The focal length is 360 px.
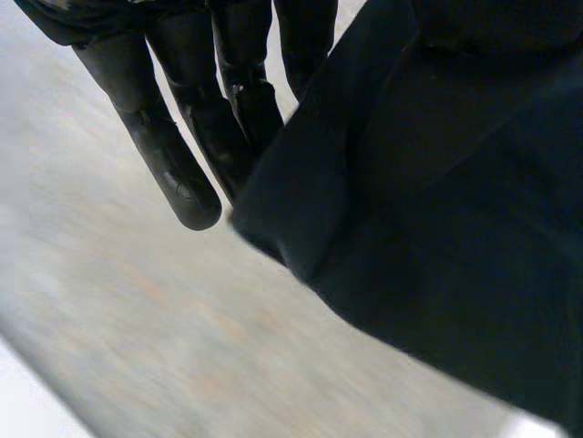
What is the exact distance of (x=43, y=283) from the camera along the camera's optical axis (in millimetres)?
626

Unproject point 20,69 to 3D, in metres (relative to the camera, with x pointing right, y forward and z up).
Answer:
(-0.539, 0.703, 0.302)

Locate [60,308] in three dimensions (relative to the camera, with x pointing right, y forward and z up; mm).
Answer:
(-403, 616, -151)

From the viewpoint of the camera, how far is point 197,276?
0.617m

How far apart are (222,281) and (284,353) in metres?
0.158

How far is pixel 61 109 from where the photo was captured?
683 mm

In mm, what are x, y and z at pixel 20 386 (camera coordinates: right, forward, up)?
(-456, 595, -275)

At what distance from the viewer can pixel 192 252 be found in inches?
24.61

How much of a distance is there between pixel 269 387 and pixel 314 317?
13.4 cm

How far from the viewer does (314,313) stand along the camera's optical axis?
0.596 meters

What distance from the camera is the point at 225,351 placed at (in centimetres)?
59.1

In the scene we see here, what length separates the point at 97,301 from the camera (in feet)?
2.020

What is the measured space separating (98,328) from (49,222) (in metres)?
0.216

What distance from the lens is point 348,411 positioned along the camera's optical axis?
22.27 inches

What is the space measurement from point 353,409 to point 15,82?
872 mm

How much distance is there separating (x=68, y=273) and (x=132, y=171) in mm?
212

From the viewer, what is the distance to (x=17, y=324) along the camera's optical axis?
2.015 feet

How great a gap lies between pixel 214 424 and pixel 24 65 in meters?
0.769
